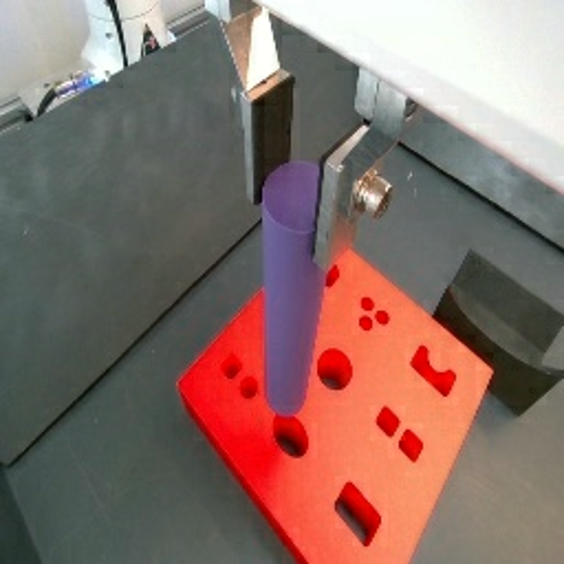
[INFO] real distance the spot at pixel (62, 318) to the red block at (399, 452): 35.2cm
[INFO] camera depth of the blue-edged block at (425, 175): no blue-edged block visible
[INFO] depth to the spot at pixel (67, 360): 36.4cm
